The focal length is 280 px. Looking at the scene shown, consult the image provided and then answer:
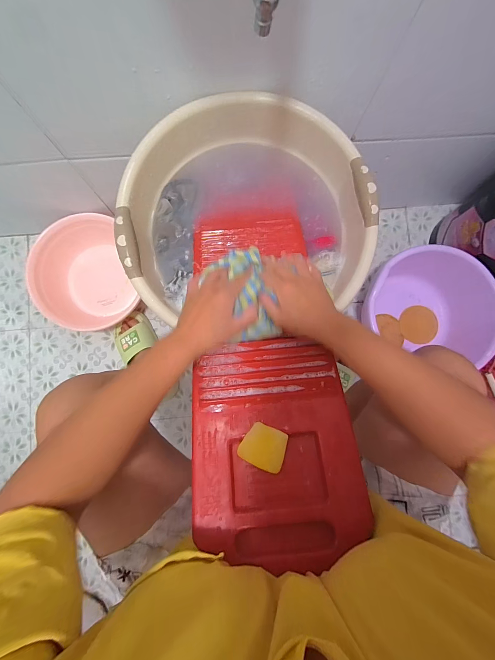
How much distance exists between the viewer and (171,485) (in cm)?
40.5

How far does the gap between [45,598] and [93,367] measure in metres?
0.739

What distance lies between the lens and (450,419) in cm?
27.0

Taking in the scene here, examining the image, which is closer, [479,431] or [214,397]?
[479,431]

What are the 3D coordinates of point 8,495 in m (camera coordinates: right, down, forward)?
(-0.216, 0.150, 0.252)

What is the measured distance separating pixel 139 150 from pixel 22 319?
0.724 m

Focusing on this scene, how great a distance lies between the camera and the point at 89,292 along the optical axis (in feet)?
2.850

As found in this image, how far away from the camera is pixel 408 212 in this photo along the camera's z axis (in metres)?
0.935

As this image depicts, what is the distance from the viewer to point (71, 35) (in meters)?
0.523

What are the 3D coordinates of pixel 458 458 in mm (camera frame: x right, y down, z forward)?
(207, 126, 273)

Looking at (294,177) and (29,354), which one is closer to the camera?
(294,177)

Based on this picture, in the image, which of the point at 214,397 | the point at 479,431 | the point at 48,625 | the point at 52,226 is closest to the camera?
the point at 48,625

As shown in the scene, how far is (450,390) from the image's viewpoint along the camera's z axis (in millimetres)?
274

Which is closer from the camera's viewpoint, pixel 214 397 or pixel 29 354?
pixel 214 397

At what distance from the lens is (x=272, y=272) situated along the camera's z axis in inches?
15.99

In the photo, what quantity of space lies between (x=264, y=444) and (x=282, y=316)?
161 millimetres

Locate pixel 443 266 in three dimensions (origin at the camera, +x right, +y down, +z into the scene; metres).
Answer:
(0.553, -0.178, 0.784)

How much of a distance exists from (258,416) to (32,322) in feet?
2.795

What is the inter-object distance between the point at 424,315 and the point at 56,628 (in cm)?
100.8

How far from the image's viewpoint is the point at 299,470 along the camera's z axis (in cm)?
33.0

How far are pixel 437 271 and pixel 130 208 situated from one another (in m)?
0.814

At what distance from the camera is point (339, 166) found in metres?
0.488

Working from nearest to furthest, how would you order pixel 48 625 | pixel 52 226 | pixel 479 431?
pixel 48 625, pixel 479 431, pixel 52 226
